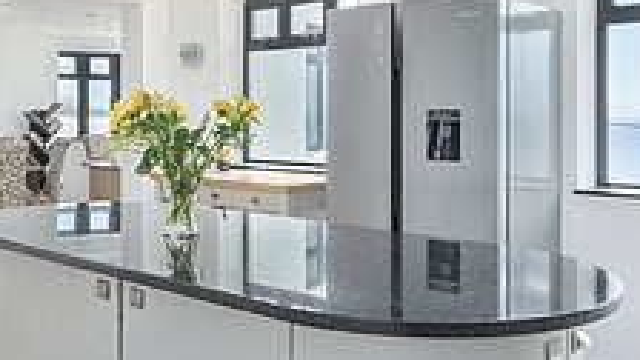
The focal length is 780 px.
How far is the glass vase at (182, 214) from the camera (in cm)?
263.3
